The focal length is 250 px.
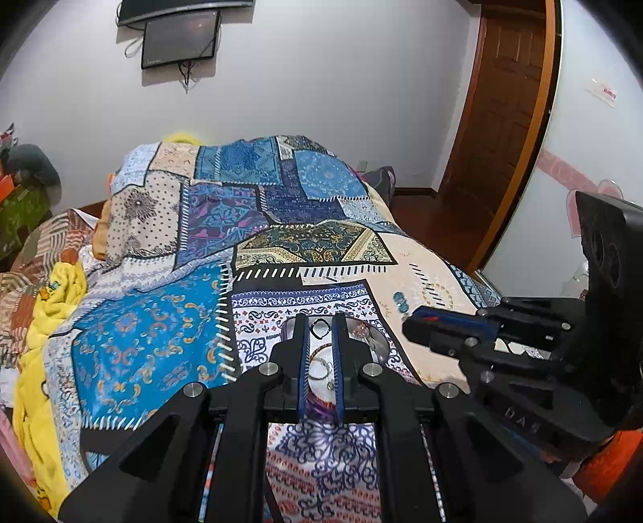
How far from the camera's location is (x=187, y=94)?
95.9 centimetres

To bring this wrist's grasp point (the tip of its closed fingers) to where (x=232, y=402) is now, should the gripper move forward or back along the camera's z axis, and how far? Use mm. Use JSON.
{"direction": "back", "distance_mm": 69}

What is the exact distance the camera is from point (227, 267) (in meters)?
0.304

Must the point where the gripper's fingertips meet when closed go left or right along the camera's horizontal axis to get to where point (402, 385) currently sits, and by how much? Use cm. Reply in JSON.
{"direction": "right", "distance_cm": 2.6}

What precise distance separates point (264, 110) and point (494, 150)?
162.2 centimetres

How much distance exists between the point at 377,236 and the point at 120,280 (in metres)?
0.488

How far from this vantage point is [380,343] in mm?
222

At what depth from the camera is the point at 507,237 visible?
0.976 m

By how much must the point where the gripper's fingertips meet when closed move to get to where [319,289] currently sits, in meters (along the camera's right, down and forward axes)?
(-0.003, 0.002, 0.167)

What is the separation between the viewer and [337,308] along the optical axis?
28.4cm

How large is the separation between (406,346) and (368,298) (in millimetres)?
78

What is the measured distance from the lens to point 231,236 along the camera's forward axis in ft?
1.355

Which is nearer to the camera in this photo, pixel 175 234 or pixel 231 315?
pixel 231 315

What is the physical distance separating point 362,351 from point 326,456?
0.445ft

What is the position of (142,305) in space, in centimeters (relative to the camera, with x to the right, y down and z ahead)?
(-21.4, 5.5, 23.4)

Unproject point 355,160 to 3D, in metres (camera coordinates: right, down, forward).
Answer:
(0.239, -0.713, 1.678)

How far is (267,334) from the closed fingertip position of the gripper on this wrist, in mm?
130

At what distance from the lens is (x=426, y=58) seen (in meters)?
1.236

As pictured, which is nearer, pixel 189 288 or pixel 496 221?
pixel 189 288

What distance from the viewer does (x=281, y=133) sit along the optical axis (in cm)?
135.2

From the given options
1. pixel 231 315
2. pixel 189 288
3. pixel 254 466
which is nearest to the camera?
pixel 254 466

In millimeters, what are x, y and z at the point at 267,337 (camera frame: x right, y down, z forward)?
(-55, 79, 239)

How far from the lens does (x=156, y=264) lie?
399mm

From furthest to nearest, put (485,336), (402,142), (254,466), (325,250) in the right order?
(402,142) → (325,250) → (485,336) → (254,466)

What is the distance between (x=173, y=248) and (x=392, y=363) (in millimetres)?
443

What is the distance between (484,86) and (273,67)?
1.603 m

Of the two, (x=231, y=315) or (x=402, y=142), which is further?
(x=402, y=142)
